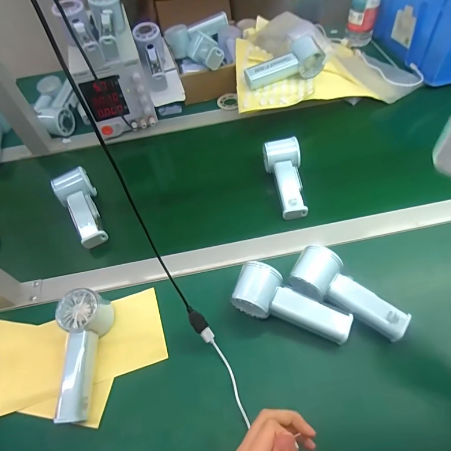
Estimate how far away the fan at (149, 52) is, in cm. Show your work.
Edges: (142, 22), (163, 90)
Real size ≈ 15.0 cm
Size in the image = sqrt((163 - 142)^2 + (90 - 22)^2) = 71 px
Focal length ≈ 330 px
Distance from the camera = focal length * real size / size in the image = 330 * 15.0 / 71 = 69.7 cm
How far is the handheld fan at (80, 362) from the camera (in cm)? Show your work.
Edges: (85, 288), (83, 422)
Real size ≈ 17.2 cm
Size in the image = sqrt((85 - 83)^2 + (422 - 288)^2) = 134 px
Distance from the camera = focal length * real size / size in the image = 330 * 17.2 / 134 = 42.4 cm
